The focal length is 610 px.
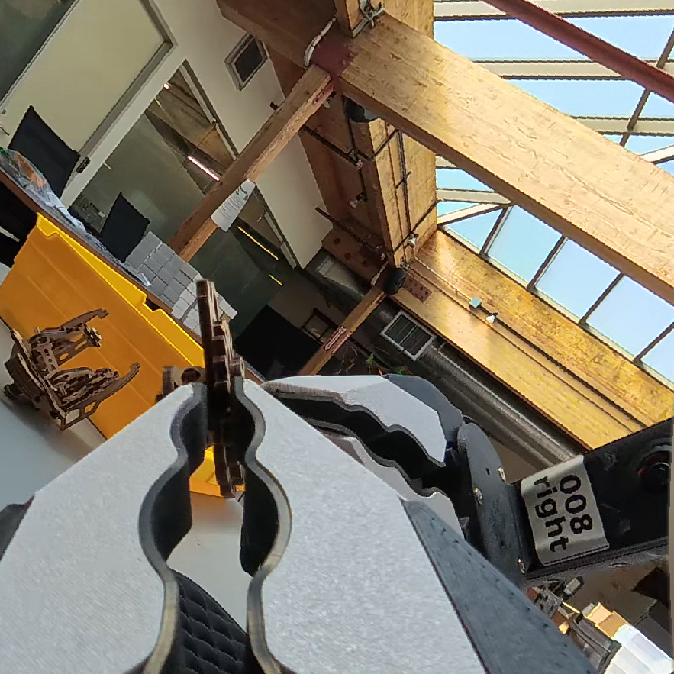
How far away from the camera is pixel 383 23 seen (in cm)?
531.5

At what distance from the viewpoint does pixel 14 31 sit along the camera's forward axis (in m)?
4.44

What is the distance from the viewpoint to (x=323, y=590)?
76 mm

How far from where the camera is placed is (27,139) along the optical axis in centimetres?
294.3

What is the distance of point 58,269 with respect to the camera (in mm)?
558

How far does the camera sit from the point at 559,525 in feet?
0.86

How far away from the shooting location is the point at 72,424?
441 millimetres
